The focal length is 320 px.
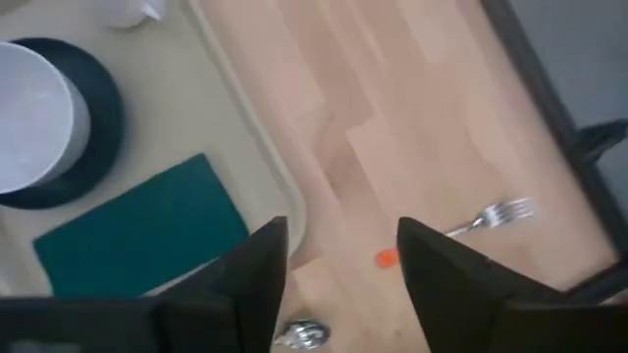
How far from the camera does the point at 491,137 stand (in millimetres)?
414

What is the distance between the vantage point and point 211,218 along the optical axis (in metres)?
0.389

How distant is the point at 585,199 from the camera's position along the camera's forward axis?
0.415m

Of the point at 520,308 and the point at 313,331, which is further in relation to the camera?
the point at 313,331

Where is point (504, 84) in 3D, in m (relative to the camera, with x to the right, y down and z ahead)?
(0.254, -0.121, 0.417)

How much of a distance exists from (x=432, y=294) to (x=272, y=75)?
0.369 meters

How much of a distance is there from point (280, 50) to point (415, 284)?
0.375 m

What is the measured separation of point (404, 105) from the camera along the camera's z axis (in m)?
0.410

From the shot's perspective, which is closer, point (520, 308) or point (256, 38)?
point (520, 308)

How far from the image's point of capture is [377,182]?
40.4cm

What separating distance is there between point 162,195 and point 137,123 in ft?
0.313

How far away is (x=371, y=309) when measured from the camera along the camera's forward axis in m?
0.398

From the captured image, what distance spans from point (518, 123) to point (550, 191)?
3.94 inches

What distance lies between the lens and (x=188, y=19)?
15.62 inches

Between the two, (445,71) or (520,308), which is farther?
(445,71)

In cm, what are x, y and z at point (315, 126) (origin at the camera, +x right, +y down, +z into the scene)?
(0.2, -6.3, 40.2)

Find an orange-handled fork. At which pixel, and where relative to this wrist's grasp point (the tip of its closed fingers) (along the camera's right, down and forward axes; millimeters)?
(491,216), offset (219, 34, 299)

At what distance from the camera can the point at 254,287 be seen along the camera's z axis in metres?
0.066
